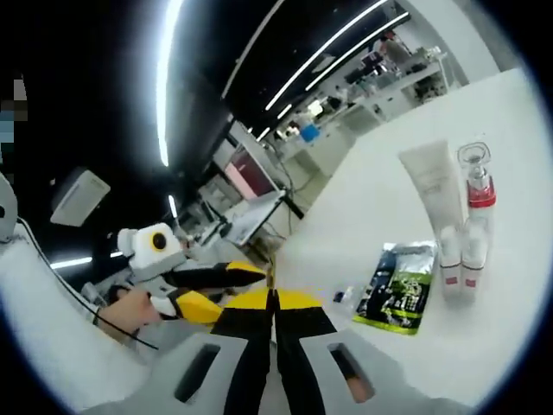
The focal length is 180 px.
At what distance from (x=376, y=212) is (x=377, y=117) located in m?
1.682

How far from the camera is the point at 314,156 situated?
2935mm

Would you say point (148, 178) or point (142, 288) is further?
point (148, 178)

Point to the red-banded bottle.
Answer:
[477,186]

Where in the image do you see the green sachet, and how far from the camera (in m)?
(399, 287), 0.213 m

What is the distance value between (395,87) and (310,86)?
3205mm

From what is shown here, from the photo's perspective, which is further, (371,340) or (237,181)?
(237,181)

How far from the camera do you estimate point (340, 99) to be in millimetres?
4105

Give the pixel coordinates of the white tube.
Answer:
(433,186)

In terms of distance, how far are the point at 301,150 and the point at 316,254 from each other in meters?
2.908

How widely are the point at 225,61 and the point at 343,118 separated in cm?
213.0

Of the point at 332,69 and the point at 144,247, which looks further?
the point at 332,69

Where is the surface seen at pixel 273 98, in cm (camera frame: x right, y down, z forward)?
(-0.1, -305.2, 441.5)

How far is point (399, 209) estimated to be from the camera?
34.5 cm

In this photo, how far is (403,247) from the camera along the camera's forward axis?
264 millimetres

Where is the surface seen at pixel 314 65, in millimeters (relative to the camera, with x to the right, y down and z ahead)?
(1092, -3778, 3652)

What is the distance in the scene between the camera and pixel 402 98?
1468 millimetres

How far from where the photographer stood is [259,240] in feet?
7.025

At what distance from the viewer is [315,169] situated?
3576 millimetres

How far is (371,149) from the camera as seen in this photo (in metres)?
0.744
